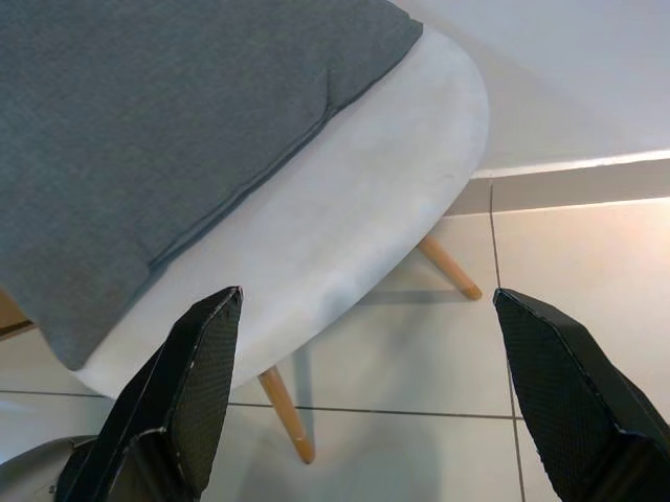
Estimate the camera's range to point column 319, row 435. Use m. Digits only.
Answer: 0.624
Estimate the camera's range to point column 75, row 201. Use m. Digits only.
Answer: 0.300
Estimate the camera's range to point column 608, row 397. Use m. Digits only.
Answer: 0.070
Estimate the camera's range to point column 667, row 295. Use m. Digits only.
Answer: 0.589
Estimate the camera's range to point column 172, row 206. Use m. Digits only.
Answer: 0.326
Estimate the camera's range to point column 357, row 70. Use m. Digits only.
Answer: 0.383
